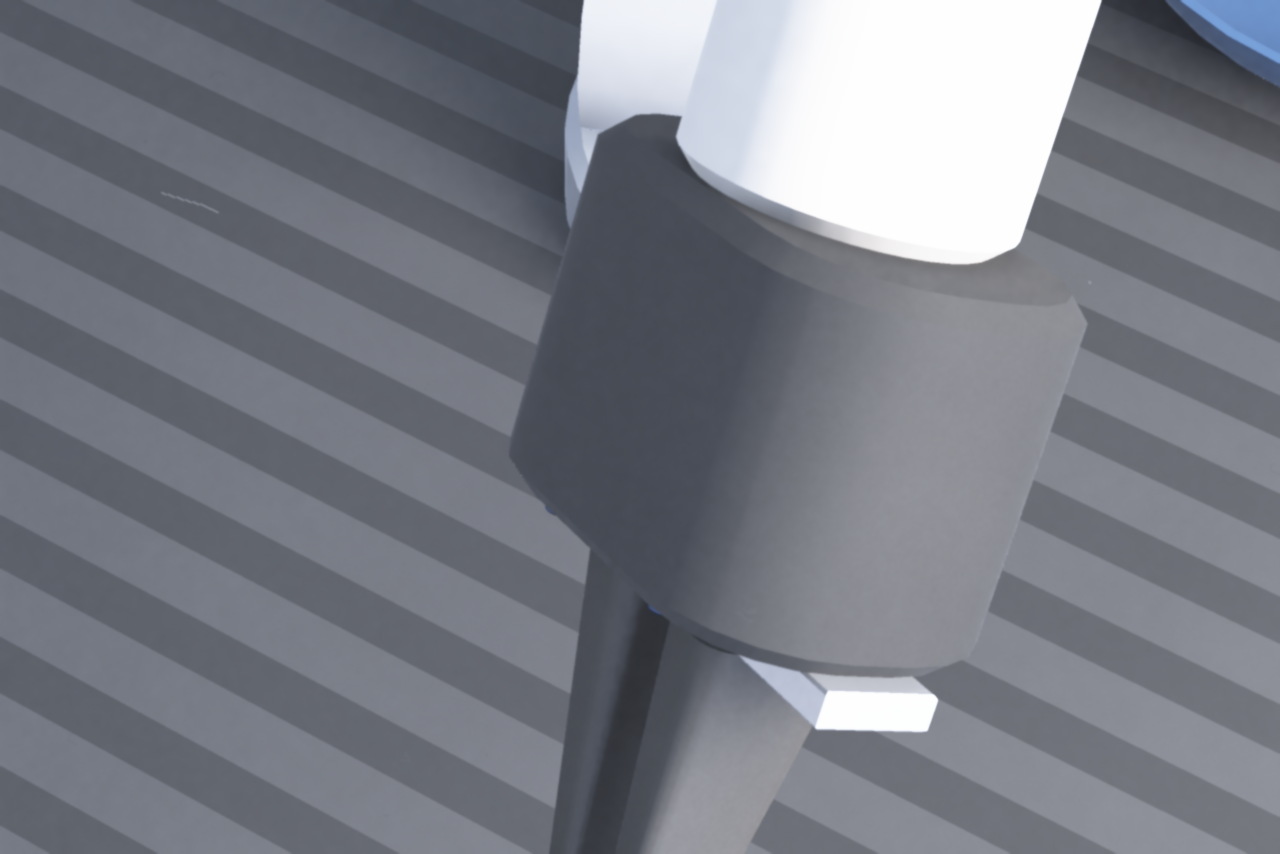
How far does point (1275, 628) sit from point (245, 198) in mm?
302

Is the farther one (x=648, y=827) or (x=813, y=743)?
(x=813, y=743)

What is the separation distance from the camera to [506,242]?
0.806 meters

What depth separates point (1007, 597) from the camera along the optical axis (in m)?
0.747

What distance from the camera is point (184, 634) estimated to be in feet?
2.409

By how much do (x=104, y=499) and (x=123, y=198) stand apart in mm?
99

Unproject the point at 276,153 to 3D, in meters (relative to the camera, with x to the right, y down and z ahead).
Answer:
(-0.102, -0.077, 0.821)

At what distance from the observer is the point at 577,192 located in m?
0.780

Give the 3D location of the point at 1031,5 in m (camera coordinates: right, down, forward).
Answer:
(0.054, -0.058, 0.402)

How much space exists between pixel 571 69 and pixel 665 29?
0.141 m

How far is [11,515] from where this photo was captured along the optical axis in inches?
29.62

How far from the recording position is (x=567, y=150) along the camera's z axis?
78.5cm

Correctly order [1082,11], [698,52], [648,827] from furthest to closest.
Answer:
[698,52] > [648,827] > [1082,11]

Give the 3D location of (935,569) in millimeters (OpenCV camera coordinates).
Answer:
(42, 20, 414)

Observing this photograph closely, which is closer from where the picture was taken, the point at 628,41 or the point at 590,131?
the point at 628,41

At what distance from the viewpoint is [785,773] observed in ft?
1.481

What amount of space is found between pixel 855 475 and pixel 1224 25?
1.390ft

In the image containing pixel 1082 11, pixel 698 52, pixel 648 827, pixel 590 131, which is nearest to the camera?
pixel 1082 11

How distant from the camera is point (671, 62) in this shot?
71.0 centimetres

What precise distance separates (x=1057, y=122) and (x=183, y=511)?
1.257 ft

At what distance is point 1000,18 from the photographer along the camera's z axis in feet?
1.314

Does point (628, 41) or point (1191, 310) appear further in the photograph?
point (1191, 310)
